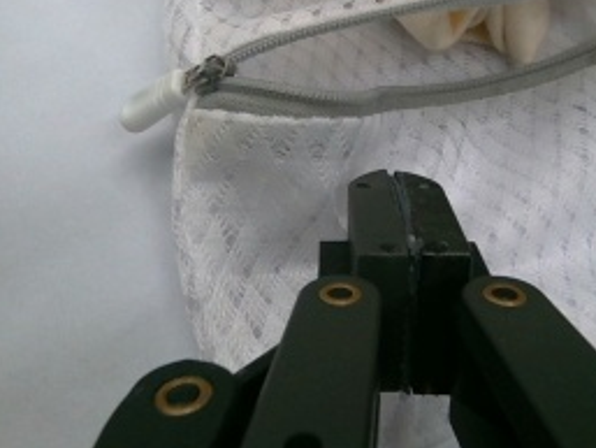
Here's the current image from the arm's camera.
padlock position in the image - No padlock in this image.
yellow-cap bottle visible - NO.
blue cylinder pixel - Not in view.
